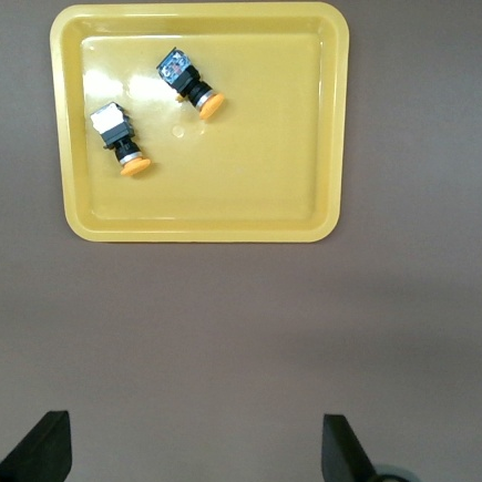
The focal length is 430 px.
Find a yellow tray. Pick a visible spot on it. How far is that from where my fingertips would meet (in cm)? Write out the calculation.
Where the fingertips would meet: at (200, 423), depth ≈ 16.4 cm
Yellow tray: at (252, 174), depth ≈ 53.5 cm
Forward = object depth - fingertip depth = 53.5 - 16.4 = 37.1 cm
Right of the fingertips ≈ 4.0 cm
Down from the fingertips ≈ -17.6 cm
Distance = √(forward² + right² + down²) = √(37.1² + 4.0² + (-17.6)²) = 41.3 cm
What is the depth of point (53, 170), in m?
0.541
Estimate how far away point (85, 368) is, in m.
0.603
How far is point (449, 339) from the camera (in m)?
0.575
